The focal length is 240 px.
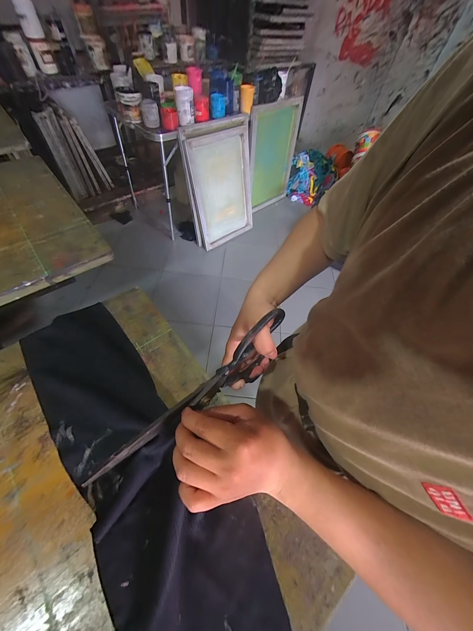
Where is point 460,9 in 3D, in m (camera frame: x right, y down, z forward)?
(1.433, -1.956, 1.508)

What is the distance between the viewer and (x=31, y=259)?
366 mm

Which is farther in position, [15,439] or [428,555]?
[15,439]

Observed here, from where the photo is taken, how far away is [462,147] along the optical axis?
15.1cm

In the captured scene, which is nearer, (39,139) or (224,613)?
(224,613)

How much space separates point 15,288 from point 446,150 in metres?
0.49

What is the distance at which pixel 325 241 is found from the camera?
324 millimetres

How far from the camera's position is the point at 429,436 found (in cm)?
14.5

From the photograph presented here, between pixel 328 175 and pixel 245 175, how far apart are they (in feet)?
3.35

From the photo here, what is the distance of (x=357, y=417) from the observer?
0.19m

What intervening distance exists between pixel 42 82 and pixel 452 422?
225.2cm

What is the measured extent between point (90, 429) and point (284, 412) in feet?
0.74

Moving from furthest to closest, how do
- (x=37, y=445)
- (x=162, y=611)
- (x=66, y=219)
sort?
1. (x=66, y=219)
2. (x=37, y=445)
3. (x=162, y=611)

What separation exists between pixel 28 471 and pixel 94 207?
6.266ft

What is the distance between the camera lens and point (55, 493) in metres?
0.22

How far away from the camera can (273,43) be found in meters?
1.75

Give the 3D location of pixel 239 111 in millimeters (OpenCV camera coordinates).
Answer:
(22, -1311, 1520)

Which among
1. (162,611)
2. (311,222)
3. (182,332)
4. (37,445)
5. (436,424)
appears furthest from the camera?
(182,332)

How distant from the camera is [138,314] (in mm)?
329

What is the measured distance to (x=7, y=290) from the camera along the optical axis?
0.33m

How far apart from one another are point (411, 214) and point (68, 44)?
220.7cm

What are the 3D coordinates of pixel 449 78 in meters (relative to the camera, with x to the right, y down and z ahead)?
(0.148, -0.165, 0.164)

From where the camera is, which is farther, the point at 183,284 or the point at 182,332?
the point at 183,284
